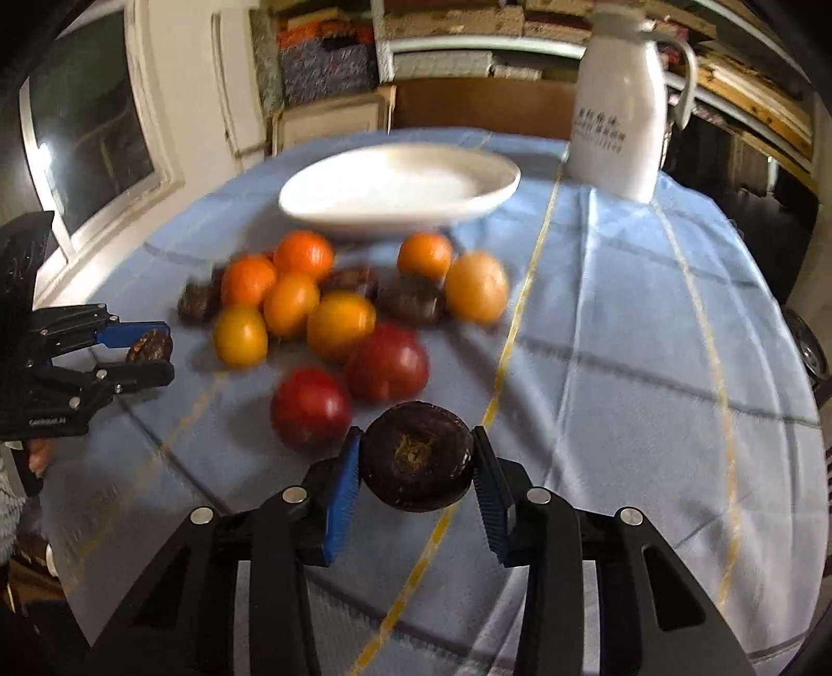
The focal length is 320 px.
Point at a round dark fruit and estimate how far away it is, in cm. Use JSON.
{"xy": [417, 458], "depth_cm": 10.3}
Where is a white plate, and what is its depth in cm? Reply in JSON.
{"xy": [400, 187], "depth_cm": 34.3}
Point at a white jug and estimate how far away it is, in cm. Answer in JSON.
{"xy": [618, 130], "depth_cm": 26.8}
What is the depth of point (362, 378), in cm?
14.8
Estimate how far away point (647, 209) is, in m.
0.316
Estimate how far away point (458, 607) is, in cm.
9.5
